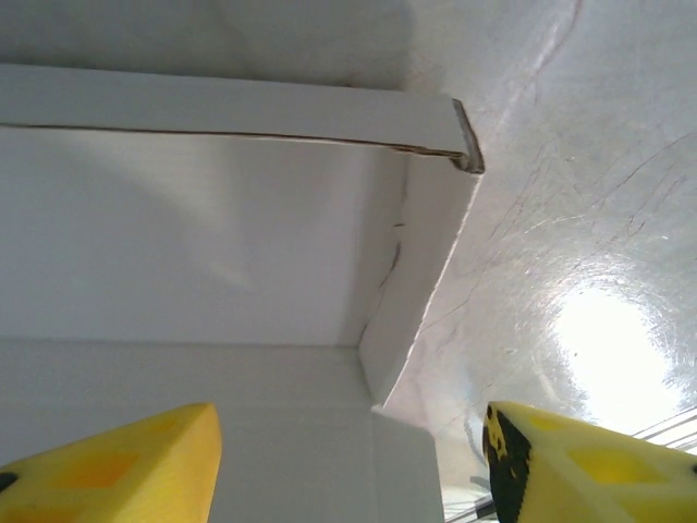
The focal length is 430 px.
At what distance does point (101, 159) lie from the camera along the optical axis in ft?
0.389

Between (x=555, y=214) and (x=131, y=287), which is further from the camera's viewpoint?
(x=131, y=287)

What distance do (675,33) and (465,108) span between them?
49 millimetres

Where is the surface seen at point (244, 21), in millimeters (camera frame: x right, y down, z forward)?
(-22, -53, 93)

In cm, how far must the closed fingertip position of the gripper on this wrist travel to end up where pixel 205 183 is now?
8.0

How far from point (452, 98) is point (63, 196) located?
11.5 cm

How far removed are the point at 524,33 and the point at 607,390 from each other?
234mm

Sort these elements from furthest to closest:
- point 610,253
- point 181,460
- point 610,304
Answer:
point 610,304 > point 610,253 > point 181,460

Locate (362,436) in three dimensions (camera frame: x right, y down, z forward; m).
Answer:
(0.008, 0.072, 0.178)

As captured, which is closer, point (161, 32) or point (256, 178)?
point (161, 32)

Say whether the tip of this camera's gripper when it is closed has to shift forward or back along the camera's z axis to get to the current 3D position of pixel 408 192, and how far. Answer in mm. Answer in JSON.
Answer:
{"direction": "forward", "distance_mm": 38}

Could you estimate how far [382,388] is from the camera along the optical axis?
0.177 meters

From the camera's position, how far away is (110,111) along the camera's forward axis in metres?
0.089

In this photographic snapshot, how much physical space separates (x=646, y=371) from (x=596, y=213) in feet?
0.482

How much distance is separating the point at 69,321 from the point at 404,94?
0.163m

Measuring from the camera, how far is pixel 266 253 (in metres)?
0.150

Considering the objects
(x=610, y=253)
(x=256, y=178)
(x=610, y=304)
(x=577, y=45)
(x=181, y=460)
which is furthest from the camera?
(x=610, y=304)

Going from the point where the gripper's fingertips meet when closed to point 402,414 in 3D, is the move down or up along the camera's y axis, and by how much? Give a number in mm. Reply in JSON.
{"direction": "down", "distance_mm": 60}

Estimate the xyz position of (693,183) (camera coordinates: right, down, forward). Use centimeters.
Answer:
(11.0, -2.5, 13.3)

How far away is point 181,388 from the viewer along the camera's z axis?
0.610ft

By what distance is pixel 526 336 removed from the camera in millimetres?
200

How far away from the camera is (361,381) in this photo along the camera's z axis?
193 mm

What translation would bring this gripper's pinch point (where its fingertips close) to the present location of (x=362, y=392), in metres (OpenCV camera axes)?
(0.007, 0.023, 0.097)

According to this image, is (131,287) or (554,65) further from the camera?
(131,287)

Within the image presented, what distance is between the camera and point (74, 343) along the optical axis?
0.191 meters

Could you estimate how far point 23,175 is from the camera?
0.398ft

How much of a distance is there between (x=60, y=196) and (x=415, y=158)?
0.349 ft
